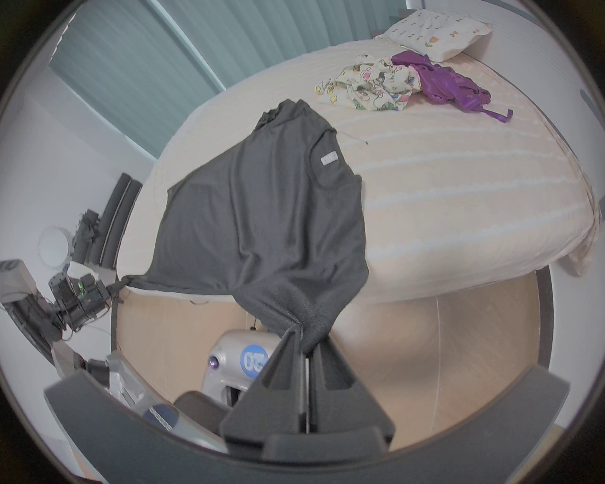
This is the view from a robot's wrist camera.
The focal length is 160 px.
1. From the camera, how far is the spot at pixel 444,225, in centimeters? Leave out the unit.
18.9
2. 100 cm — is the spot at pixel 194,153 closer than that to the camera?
yes
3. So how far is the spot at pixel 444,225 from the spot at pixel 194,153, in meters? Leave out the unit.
0.834
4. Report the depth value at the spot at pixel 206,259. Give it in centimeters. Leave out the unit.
31.5
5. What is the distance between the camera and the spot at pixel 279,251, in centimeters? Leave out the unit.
25.6
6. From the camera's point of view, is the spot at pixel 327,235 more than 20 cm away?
yes
